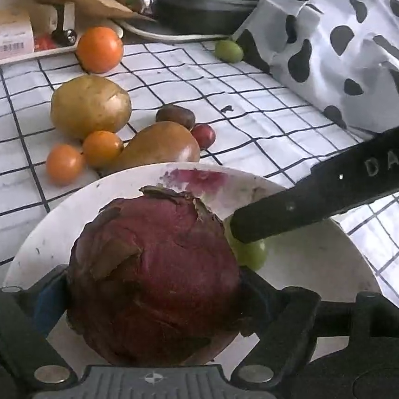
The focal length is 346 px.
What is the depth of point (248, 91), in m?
0.37
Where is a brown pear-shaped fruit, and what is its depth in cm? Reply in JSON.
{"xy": [160, 150], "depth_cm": 22.8}
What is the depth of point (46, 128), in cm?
28.4
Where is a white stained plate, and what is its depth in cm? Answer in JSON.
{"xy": [317, 268], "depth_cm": 19.0}
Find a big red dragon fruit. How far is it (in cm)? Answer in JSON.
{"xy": [155, 278], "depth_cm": 10.5}
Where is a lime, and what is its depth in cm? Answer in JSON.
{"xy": [228, 51], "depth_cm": 41.6}
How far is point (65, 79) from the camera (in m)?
0.35
